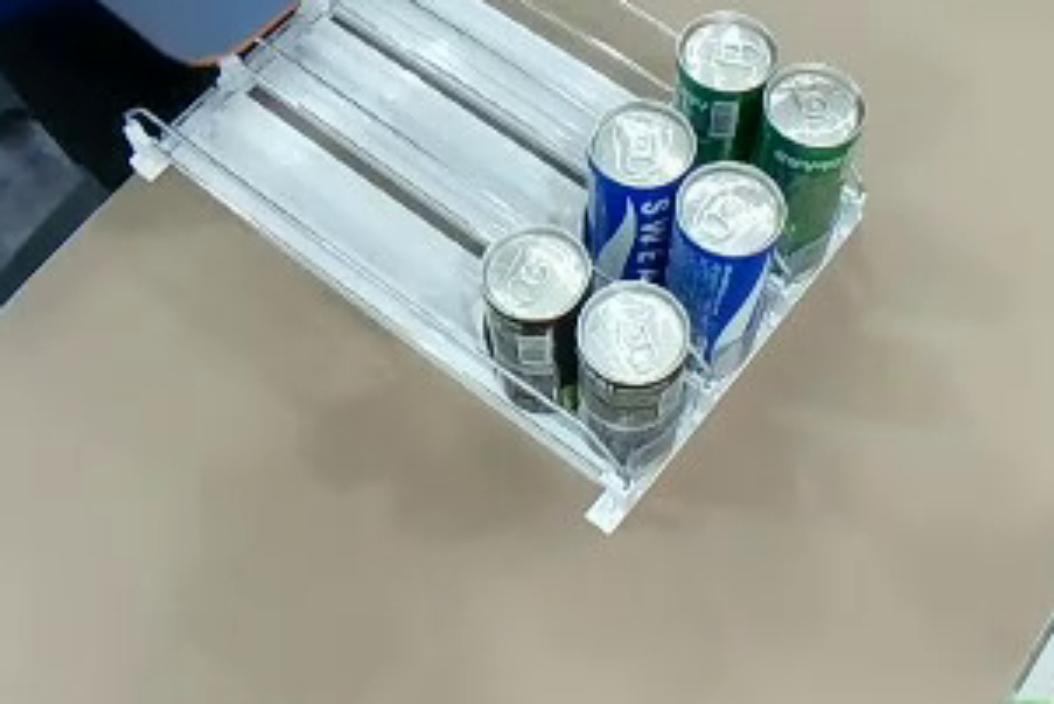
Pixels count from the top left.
[request] If this photo were printed across a two-page spread, which page would the blue lettered can near 726,208 be on, left or right?
A: right B: left
[reply] A
[request] If a printed copy of the photo were rotated by 180 degrees once, where would the blue lettered can near 726,208 be, right or left?
A: right B: left
[reply] B
